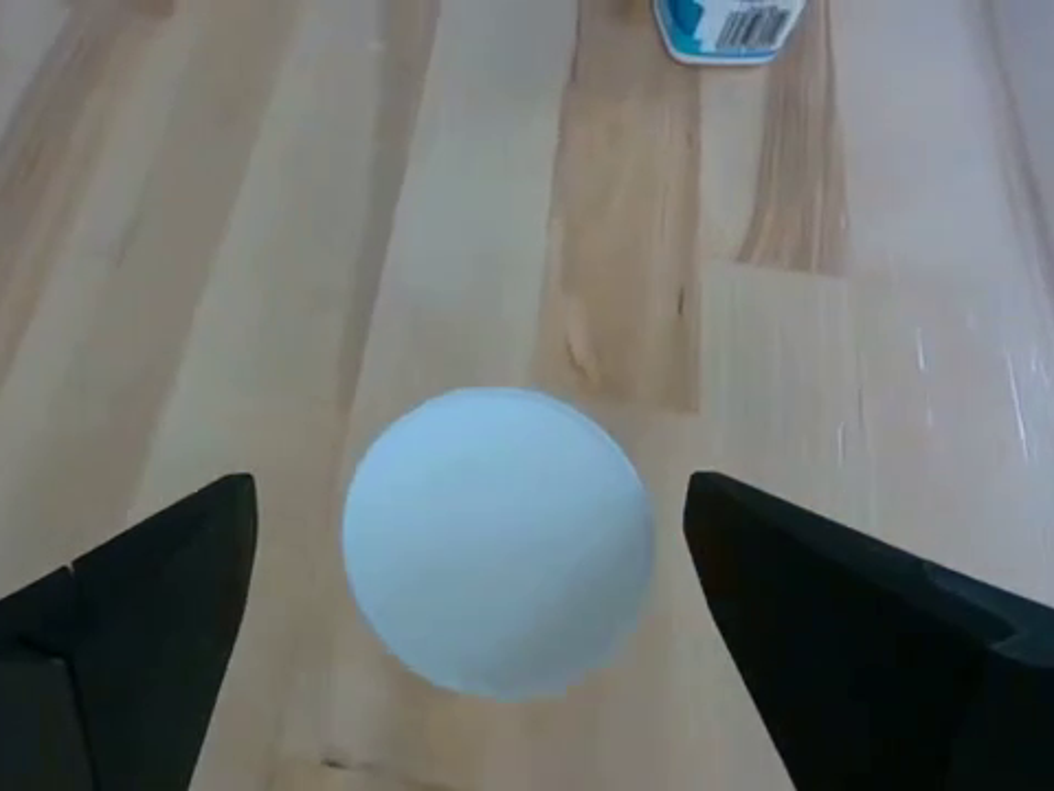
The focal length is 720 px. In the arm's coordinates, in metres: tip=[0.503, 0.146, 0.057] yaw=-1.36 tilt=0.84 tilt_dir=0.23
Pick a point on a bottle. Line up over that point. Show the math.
Bottle: at (716, 31)
Spot straight below the gripper: (491, 518)
Error right in the picture ≈ 0.080 m
Error up in the picture ≈ 0.167 m
Picture right, in the arm's axes = (cos(yaw), sin(yaw)) = (cos(-1.36), sin(-1.36)) = (0.209, -0.978)
Picture up, in the arm's axes = (-sin(yaw), cos(yaw)) = (0.978, 0.209)
Move = error right × picture right + error up × picture up = 0.080 × (0.209, -0.978) + 0.167 × (0.978, 0.209) = (0.180, -0.043) m
Goal = tip + move = (0.503, 0.146) + (0.180, -0.043) = (0.683, 0.103) m
Distance to move = √(0.180² + (-0.043)²) = 0.185 m
Lined up before the move (within 0.02 m)? 0.185 ≥ 0.02, so no
